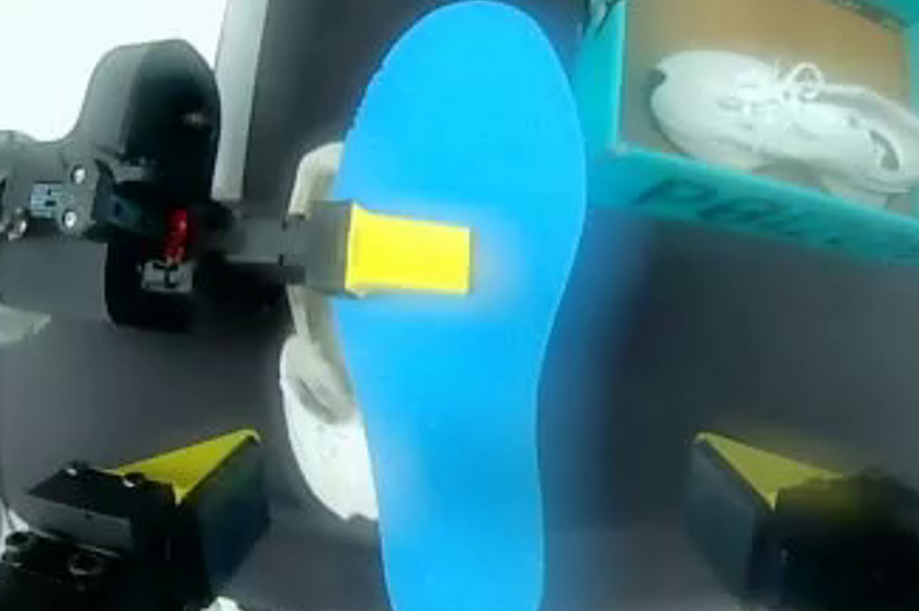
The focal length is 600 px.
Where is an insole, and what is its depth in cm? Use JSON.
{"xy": [462, 137], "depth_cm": 21.0}
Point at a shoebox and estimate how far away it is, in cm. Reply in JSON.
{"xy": [790, 77], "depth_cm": 42.7}
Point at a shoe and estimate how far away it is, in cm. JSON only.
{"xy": [733, 108], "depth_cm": 44.5}
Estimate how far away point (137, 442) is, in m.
0.46
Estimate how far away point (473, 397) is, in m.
0.19
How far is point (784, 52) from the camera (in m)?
0.54
